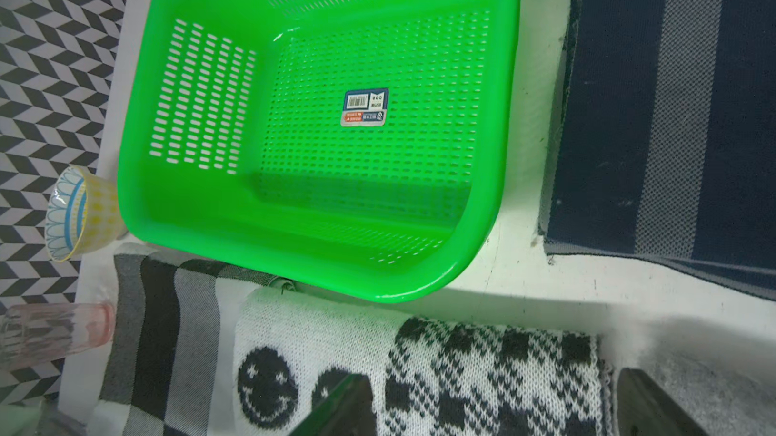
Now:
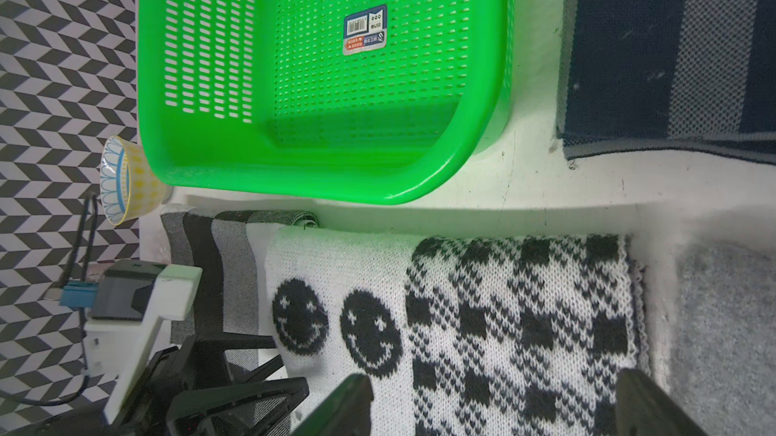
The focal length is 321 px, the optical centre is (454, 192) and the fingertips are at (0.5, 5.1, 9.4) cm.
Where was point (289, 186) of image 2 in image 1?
[276, 265]
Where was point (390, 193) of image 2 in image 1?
[385, 293]
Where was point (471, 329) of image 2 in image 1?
[450, 419]
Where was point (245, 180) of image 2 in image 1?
[227, 251]
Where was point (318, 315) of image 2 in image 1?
[288, 388]
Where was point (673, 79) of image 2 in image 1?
[639, 205]
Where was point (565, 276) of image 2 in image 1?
[542, 373]
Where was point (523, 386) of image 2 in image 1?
out of view
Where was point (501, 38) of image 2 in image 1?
[502, 161]
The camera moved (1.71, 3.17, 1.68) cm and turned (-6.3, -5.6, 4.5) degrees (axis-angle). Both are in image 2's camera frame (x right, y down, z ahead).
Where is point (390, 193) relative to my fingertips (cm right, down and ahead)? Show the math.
Same point in image 1: (385, 293)
Lens distortion: small, but non-square pixels can throw off triangulation
Estimated depth ≈ 15.3 cm
Right of the camera = (x - centre x) · depth / focal length = (390 - 454) · 15.3 / 321 = -3.1 cm
Down from the camera = (y - centre y) · depth / focal length = (193 - 192) · 15.3 / 321 = 0.0 cm
From the fingertips = (right, down, depth) - fingertips = (-3.1, 0.0, 15.3) - (0.5, 5.1, 9.4) = (-3.6, -5.1, 5.9) cm
Is that point where the fingertips would close? no
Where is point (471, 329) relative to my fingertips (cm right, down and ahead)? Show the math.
Same point in image 1: (450, 419)
Lens distortion: small, but non-square pixels can throw off triangulation
Estimated depth ≈ 20.8 cm
Right of the camera ≈ 1.1 cm
Down from the camera ≈ 8.3 cm
From the fingertips = (right, down, depth) - fingertips = (1.1, 8.3, 20.8) - (0.5, 5.1, 9.4) = (0.6, 3.2, 11.4) cm
Is that point where the fingertips would close? no
